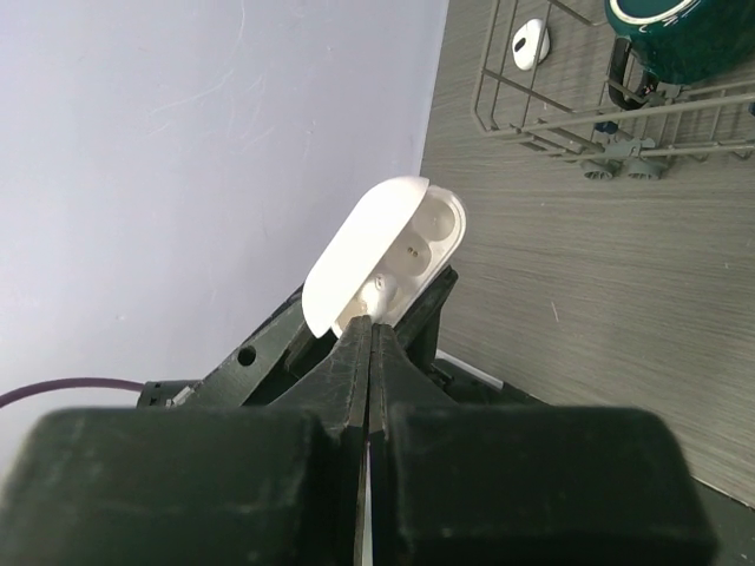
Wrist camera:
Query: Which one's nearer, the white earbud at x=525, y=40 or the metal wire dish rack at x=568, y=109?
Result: The metal wire dish rack.
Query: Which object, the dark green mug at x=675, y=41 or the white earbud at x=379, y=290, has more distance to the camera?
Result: The dark green mug.
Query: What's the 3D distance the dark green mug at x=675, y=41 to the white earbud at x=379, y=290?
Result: 31.0 cm.
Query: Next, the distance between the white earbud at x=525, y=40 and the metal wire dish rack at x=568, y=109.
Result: 13.8 cm.
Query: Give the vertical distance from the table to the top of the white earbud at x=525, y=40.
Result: 2.6 cm.
